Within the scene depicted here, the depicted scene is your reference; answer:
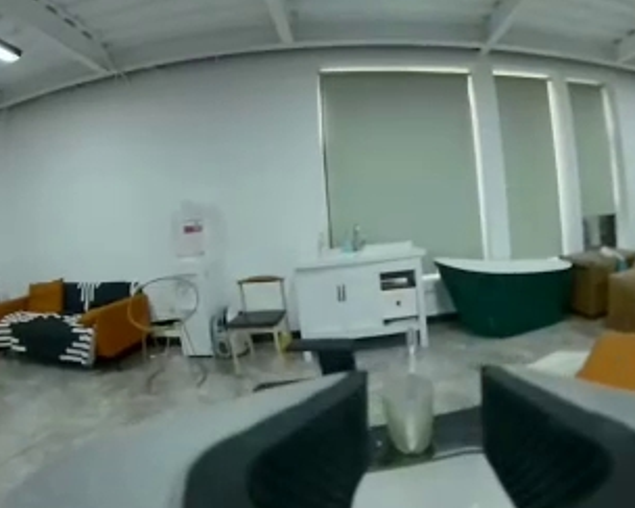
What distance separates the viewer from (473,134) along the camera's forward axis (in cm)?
270.3

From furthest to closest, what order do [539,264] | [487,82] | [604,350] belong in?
1. [487,82]
2. [539,264]
3. [604,350]

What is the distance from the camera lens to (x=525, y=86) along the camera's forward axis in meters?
2.534

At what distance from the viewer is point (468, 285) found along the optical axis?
2.243 m

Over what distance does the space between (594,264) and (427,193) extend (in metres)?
1.662

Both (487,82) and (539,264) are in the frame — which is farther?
(487,82)

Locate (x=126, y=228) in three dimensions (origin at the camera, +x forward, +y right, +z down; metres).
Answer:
(3.021, -1.858, -0.201)

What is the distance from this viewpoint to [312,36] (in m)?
2.438

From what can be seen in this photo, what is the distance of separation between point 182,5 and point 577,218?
4266 mm

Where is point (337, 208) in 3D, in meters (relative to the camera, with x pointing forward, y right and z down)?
(2.898, 0.174, -0.421)

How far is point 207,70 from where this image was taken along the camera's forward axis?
2802 mm

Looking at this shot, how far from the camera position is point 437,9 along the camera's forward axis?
6.898 feet

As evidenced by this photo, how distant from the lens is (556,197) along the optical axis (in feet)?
8.714

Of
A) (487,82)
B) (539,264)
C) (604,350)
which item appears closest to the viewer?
(604,350)

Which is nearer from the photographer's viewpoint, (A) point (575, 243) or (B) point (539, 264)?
(B) point (539, 264)

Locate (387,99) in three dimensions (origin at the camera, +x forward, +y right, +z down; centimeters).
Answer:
(274.5, 61.5, -148.8)

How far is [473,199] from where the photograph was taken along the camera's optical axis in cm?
278.1

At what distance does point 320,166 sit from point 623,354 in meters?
2.631

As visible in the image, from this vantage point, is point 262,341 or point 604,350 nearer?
point 604,350

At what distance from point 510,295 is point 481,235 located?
88.2cm

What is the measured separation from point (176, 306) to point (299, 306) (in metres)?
1.128

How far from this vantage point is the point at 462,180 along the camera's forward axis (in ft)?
9.073

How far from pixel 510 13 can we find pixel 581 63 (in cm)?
160.5
